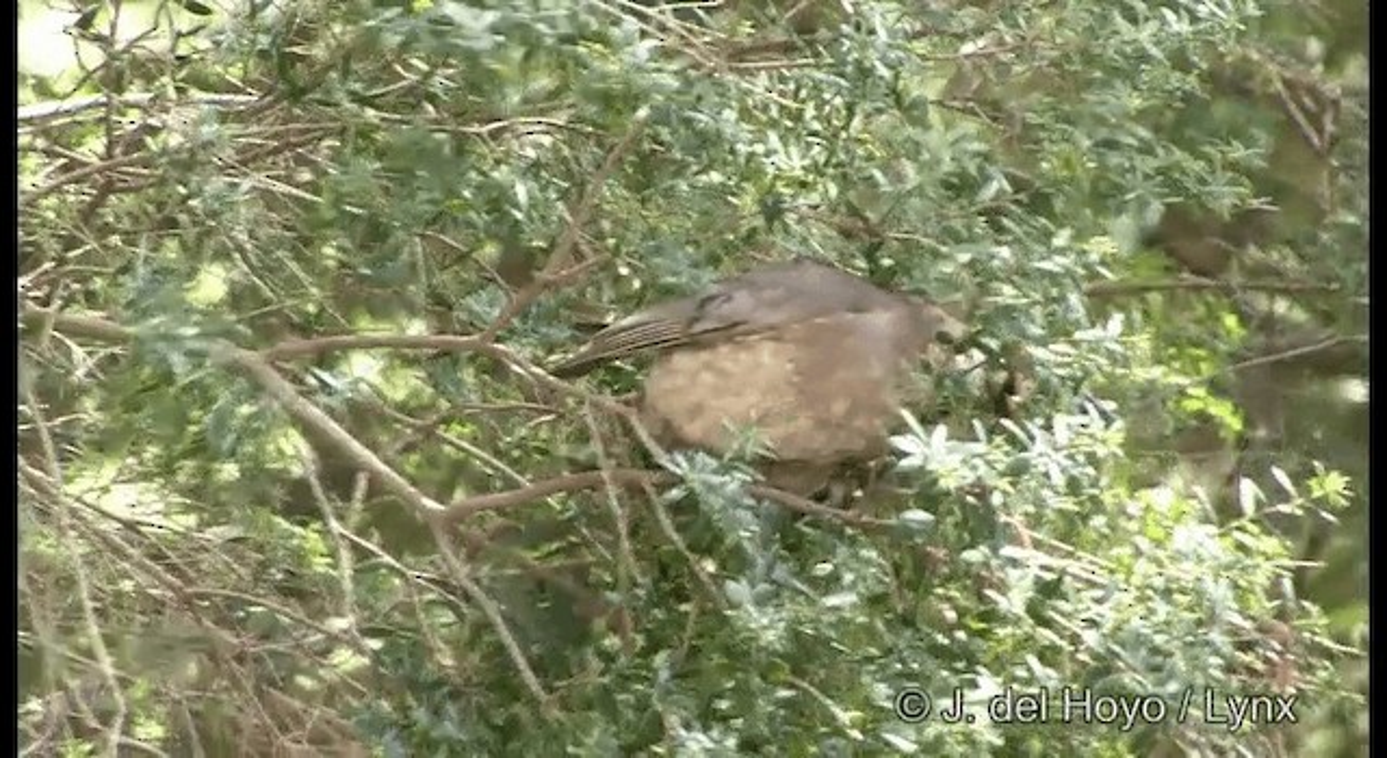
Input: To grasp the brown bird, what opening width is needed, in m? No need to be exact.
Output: 0.1 meters
